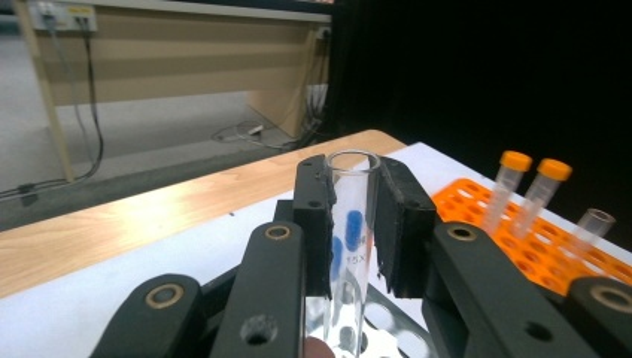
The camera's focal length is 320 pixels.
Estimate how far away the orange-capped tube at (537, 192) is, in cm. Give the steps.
Real size: about 7.8 cm
Endpoints: (511, 228), (560, 162)
Apparent size = sqrt((560 - 511)^2 + (228 - 162)^2) = 82 px
Distance from the camera = focal length * real size / apparent size = 320 * 7.8 / 82 = 30.4 cm
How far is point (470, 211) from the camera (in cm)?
35.2
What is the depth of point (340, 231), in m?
0.10
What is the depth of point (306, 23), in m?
1.63
